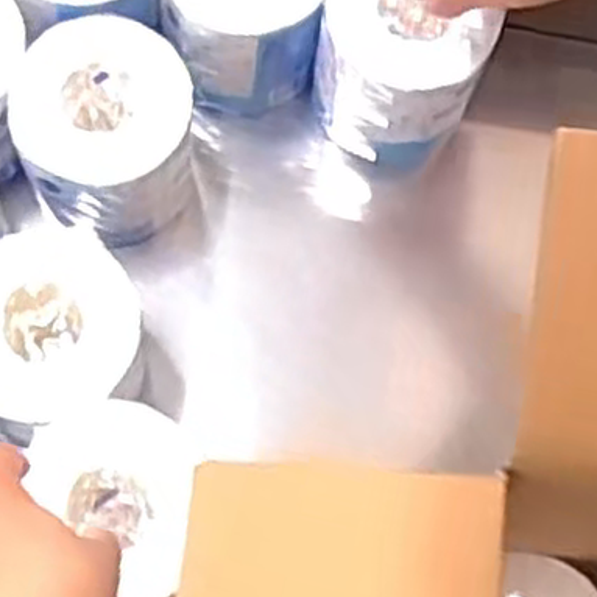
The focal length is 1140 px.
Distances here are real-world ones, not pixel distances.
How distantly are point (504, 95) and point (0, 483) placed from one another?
1.701ft

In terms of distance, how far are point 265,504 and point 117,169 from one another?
292 millimetres

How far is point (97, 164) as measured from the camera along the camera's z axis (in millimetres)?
600

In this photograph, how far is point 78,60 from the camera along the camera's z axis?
24.00 inches

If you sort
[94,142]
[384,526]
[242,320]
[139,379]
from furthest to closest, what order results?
[242,320]
[139,379]
[94,142]
[384,526]

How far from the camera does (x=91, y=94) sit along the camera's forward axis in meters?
0.606

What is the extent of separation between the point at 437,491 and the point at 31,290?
296mm

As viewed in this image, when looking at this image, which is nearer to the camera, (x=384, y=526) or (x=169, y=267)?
(x=384, y=526)

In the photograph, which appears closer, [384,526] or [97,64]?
[384,526]

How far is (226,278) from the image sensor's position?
2.388ft

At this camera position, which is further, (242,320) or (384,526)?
(242,320)

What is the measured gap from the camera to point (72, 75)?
23.89 inches

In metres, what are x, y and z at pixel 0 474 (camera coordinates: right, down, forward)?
(-0.116, 0.068, 0.437)

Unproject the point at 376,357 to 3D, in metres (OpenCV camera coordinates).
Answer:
(0.051, 0.039, 0.757)

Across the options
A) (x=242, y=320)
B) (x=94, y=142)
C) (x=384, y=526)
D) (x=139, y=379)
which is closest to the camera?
(x=384, y=526)

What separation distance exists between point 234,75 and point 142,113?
0.293ft

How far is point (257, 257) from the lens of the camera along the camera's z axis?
0.734 metres

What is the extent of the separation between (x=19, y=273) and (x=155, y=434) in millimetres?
110

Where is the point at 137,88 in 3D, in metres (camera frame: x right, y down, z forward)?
(-0.087, -0.114, 0.611)

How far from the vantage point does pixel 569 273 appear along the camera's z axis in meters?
0.340

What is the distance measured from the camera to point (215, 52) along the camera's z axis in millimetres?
652

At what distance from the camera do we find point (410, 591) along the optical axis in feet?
1.112

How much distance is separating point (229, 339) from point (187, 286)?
0.044 meters
